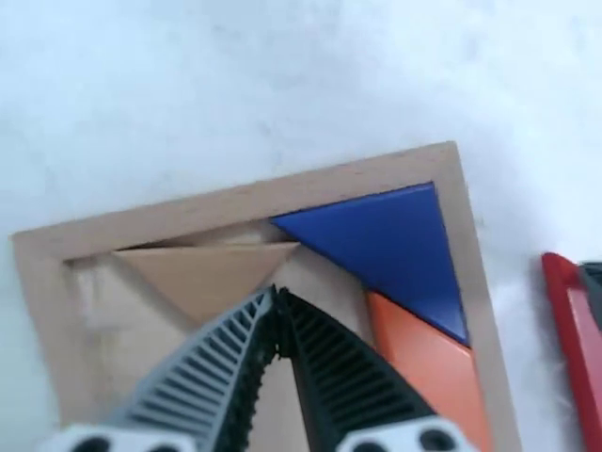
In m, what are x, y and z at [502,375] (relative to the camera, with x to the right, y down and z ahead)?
(0.060, 0.044, 0.127)

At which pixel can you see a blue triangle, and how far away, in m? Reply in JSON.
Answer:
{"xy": [387, 240], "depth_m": 0.118}

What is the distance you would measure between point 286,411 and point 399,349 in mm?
37

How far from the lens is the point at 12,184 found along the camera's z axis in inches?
4.41

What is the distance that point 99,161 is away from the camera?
0.115 meters

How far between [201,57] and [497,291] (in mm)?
112

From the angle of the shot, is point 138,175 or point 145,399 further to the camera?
point 138,175

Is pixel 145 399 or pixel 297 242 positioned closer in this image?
pixel 145 399

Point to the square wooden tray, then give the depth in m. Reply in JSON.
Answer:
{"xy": [283, 193], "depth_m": 0.115}

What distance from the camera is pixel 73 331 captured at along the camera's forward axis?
4.34 inches

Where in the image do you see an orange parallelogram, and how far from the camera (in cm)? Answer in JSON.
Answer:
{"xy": [423, 371], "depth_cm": 11.9}

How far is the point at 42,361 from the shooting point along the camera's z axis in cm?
11.4

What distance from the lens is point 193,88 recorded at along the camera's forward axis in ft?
0.388

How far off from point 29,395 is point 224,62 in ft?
0.344

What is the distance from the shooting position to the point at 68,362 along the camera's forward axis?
0.364ft

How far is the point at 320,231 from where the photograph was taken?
116 millimetres

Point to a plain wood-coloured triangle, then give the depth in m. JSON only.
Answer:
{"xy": [201, 273], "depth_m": 0.114}

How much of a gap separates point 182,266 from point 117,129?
41 millimetres

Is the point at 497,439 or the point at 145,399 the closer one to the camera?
the point at 145,399

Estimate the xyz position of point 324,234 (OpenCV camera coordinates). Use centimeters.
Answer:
(0.6, 0.2, 11.6)

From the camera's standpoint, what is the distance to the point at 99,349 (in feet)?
0.375
